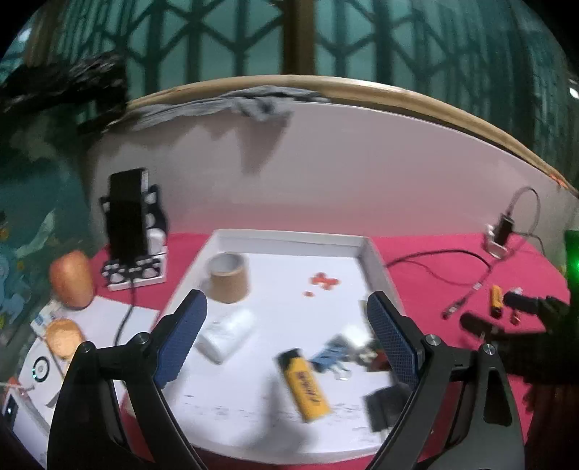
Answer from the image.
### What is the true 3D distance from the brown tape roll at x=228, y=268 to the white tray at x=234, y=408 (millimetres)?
About 173 mm apart.

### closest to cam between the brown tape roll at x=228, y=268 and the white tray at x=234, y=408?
Going with the white tray.

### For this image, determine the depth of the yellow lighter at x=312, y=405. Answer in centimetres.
Maybe 15 cm.

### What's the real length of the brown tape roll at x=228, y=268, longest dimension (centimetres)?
About 7 cm.

